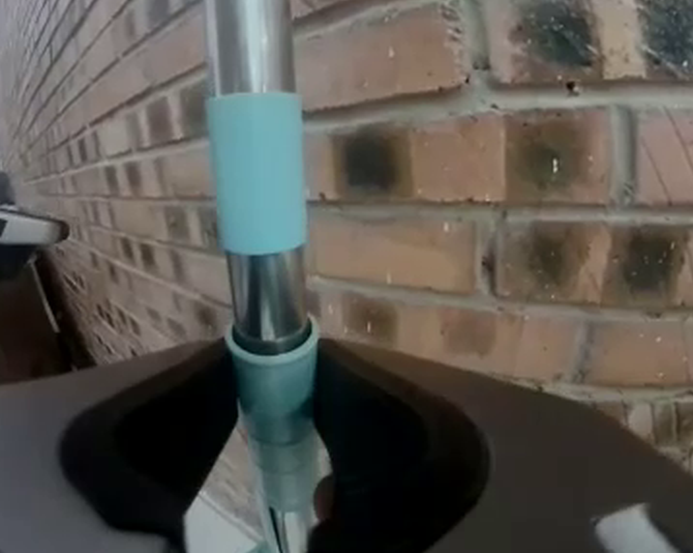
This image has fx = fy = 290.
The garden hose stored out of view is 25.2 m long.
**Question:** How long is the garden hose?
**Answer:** 25.2 m

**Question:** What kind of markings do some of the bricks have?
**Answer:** Dark, smudgy patches

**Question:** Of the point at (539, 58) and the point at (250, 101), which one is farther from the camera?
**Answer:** The point at (539, 58)

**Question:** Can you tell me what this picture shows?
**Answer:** A dark gripper is around a shiny metal pole with light blue-green fittings, in front of a brick wall.

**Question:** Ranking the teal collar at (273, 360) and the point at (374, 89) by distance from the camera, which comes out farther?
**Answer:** The point at (374, 89)

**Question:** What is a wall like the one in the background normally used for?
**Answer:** It is normally used to enclose or support a building or space.

